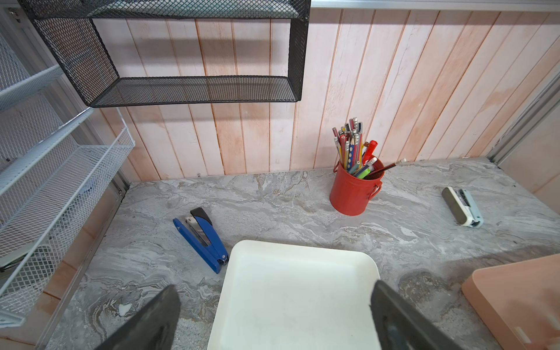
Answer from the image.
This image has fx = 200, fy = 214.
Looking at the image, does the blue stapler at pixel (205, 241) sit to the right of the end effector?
No.
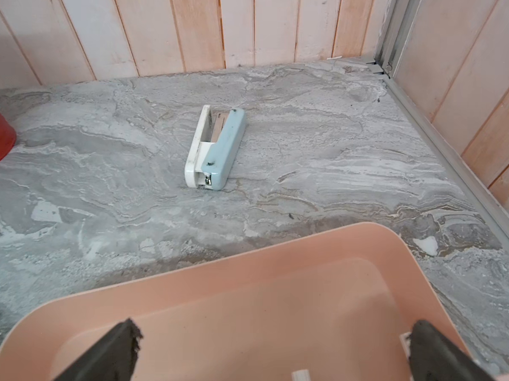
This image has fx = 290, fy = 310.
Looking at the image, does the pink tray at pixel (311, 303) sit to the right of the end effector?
Yes.
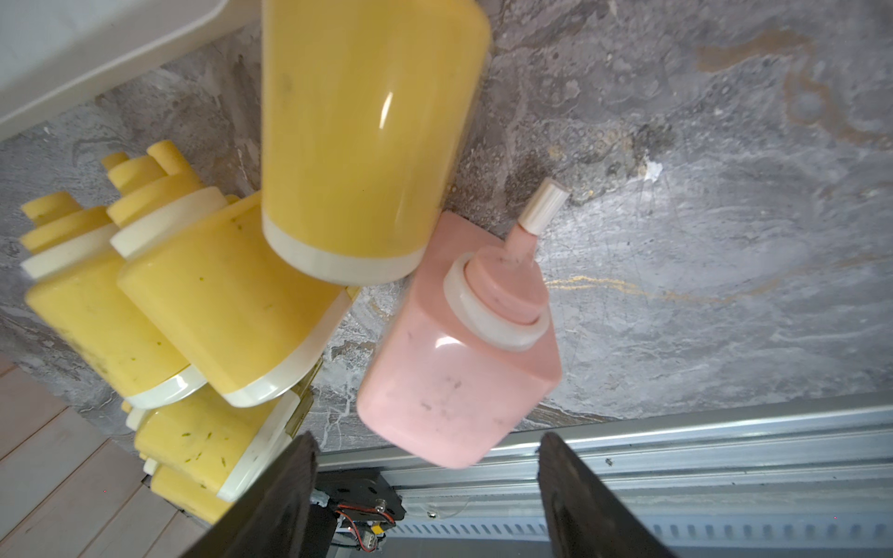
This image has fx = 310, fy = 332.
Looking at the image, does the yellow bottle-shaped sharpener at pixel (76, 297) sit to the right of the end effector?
No.
